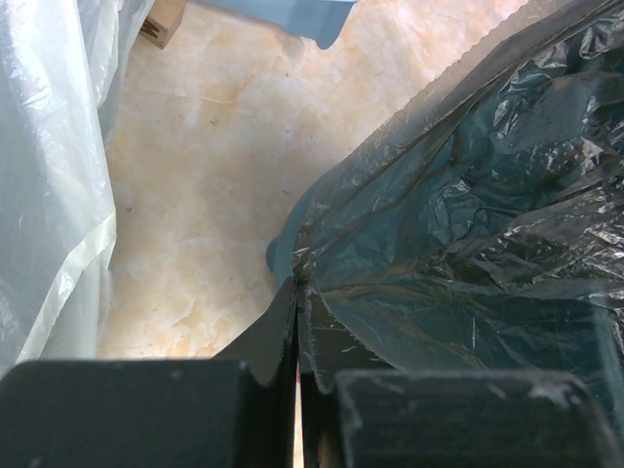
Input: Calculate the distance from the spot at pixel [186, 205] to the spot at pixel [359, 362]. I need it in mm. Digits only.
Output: 274
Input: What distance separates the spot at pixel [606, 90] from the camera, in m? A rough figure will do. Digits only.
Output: 0.12
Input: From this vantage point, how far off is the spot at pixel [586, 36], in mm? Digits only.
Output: 125
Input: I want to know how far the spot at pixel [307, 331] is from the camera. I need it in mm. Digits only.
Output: 98
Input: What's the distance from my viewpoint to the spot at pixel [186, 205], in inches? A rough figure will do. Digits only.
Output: 13
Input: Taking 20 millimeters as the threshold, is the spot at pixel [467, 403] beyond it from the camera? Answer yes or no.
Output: yes
